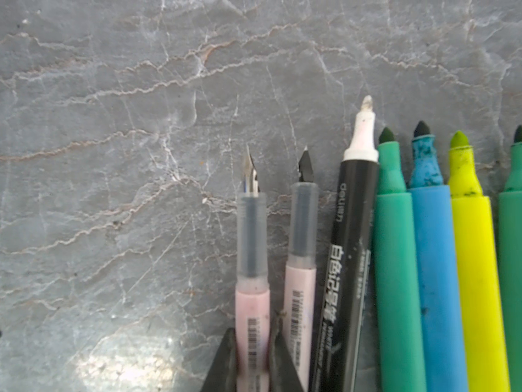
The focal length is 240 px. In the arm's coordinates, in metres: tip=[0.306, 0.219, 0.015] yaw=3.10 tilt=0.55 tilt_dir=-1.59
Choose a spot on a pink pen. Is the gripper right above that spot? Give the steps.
Pink pen: pixel (301, 265)
Where the gripper would land: (249, 336)
Offset right in the image: about 0.020 m
Offset up in the image: about 0.029 m
Image right, in the arm's axes = (cos(yaw), sin(yaw)) = (cos(3.10), sin(3.10)) = (-0.999, 0.042)
Image up, in the arm's axes = (-sin(yaw), cos(yaw)) = (-0.042, -0.999)
Move = offset right * image right + offset up * image up = 0.020 * (-0.999, 0.042) + 0.029 * (-0.042, -0.999) = (-0.021, -0.028) m
New position = tip + move = (0.306, 0.219) + (-0.021, -0.028) = (0.285, 0.191) m
Length of the move = sqrt((-0.021)^2 + (-0.028)^2) = 0.035 m
Lined up (within 0.02 m)? 0.035 >= 0.02, so no
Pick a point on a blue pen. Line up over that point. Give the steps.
Blue pen: pixel (431, 196)
Where the gripper would land: (249, 336)
Offset right in the image: about 0.069 m
Offset up in the image: about 0.053 m
Image right, in the arm's axes = (cos(yaw), sin(yaw)) = (cos(3.10), sin(3.10)) = (-0.999, 0.042)
Image up, in the arm's axes = (-sin(yaw), cos(yaw)) = (-0.042, -0.999)
Move = offset right * image right + offset up * image up = 0.069 * (-0.999, 0.042) + 0.053 * (-0.042, -0.999) = (-0.071, -0.050) m
New position = tip + move = (0.306, 0.219) + (-0.071, -0.050) = (0.235, 0.169) m
Length of the move = sqrt((-0.071)^2 + (-0.050)^2) = 0.087 m
Lined up already (within 0.02 m)? 0.087 >= 0.02, so no
